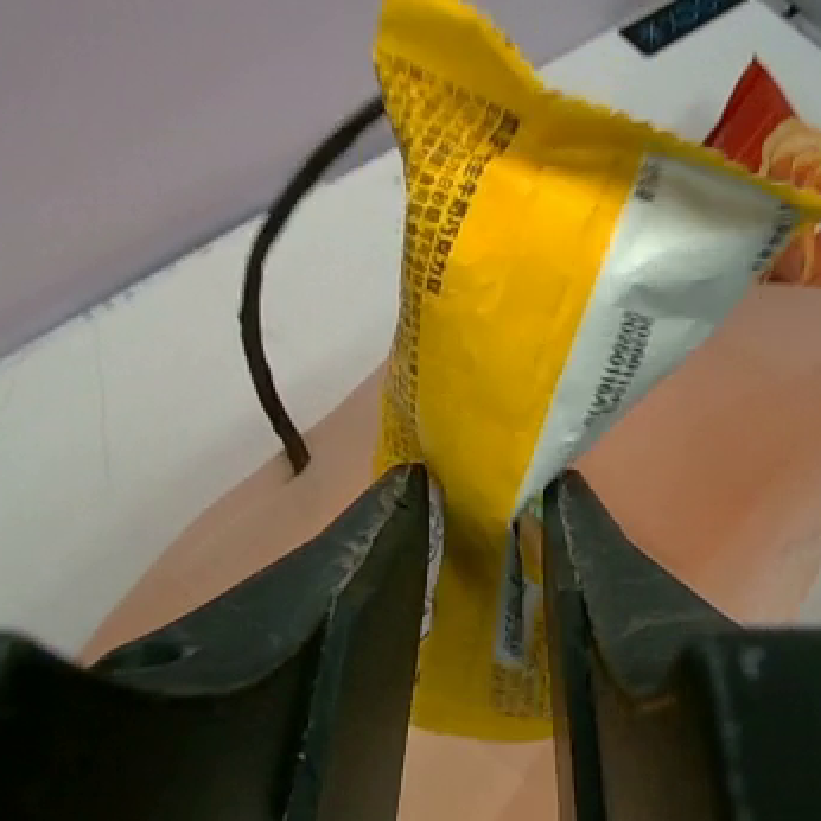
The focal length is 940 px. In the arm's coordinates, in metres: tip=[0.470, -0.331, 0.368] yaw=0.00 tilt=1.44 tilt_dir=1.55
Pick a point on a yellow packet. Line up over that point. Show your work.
Yellow packet: pixel (513, 331)
Where the gripper would land: (482, 488)
Error right in the image ≈ 0.002 m
Error up in the image ≈ 0.006 m
Image right, in the arm's axes = (cos(yaw), sin(yaw)) = (cos(0.00), sin(0.00)) = (1.000, 0.000)
Image up, in the arm's axes = (-sin(yaw), cos(yaw)) = (0.000, 1.000)
Move = error right × image right + error up × image up = 0.002 × (1.000, 0.000) + 0.006 × (0.000, 1.000) = (0.002, 0.006) m
New position = tip + move = (0.470, -0.331) + (0.002, 0.006) = (0.472, -0.325) m
Length of the move = √(0.002² + 0.006²) = 0.006 m
Lined up before moving (within 0.02 m)? 0.006 < 0.02, so yes
